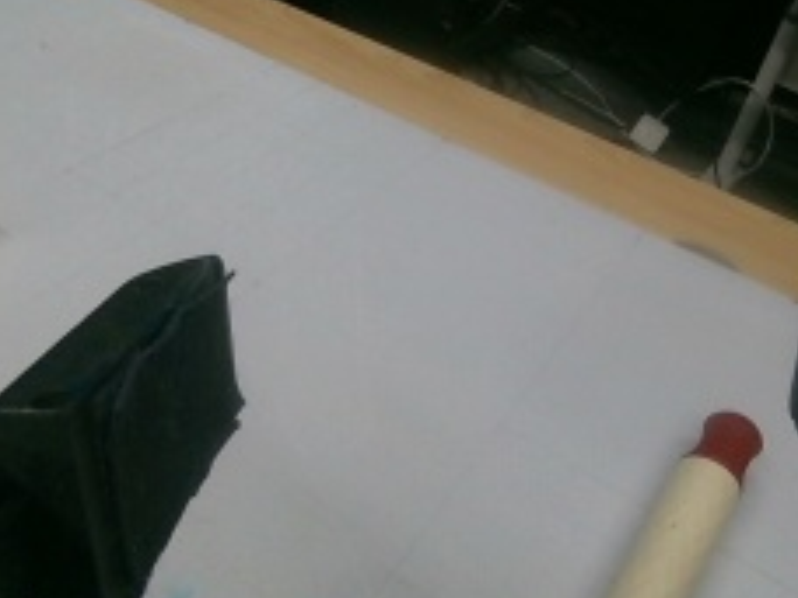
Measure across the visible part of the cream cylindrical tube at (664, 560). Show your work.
Real size ≈ 1.9 cm
Opposite edges: (634, 546), (694, 575)
Apparent size = √((694 − 634)² + (575 − 546)²) = 67 px
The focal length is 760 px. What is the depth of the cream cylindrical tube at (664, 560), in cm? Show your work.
Depth = focal length × real size / apparent size = 760 × 1.9 / 67 = 21.6 cm
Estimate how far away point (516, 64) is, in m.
1.973
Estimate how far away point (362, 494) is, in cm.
25.7
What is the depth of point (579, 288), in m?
0.349
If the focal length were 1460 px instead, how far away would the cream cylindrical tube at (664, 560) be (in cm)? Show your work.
Depth = focal length × real size / apparent size = 1460 × 1.9 / 67 = 41.4 cm
